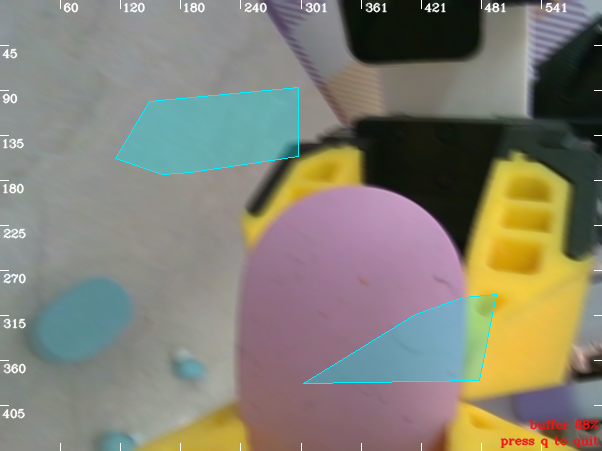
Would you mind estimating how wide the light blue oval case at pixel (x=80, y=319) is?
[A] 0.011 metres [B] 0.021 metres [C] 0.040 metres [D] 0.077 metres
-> C
